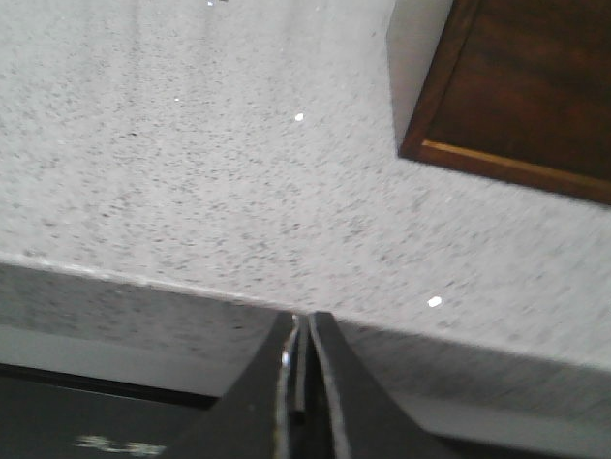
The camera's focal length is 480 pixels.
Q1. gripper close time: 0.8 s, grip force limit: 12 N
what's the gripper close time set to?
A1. The gripper close time is 0.8 s.

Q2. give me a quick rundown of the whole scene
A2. A pale speckled counter fills most of the view, with its front edge running across the lower part. A brown panelled object with a light side stands at the upper right, and dark gripper fingers reach in from the bottom centre. The area below the counter edge is dark, and the image is a bit blurry.

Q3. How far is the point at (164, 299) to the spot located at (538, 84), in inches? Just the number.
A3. 8.6

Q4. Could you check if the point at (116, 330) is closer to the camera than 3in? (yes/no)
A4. No

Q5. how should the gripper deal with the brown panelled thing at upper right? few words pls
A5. Approach slowly, avoid bumping it

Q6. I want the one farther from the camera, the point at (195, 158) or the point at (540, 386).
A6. point at (195, 158)

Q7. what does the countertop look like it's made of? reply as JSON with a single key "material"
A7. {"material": "speckled stone, likely granite"}

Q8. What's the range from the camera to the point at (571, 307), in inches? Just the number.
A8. 8.4

